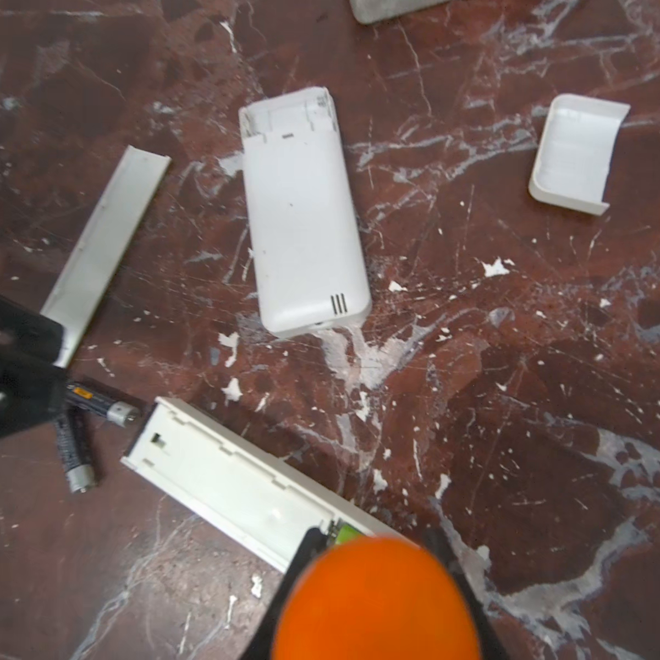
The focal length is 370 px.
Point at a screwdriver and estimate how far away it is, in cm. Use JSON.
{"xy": [374, 599], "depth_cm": 5.7}
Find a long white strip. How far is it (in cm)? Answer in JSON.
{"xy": [105, 246], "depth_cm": 21.1}
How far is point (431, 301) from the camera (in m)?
0.18
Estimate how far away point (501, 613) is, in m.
0.15
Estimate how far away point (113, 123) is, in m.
0.23
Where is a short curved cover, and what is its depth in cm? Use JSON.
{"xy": [577, 154], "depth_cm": 19.0}
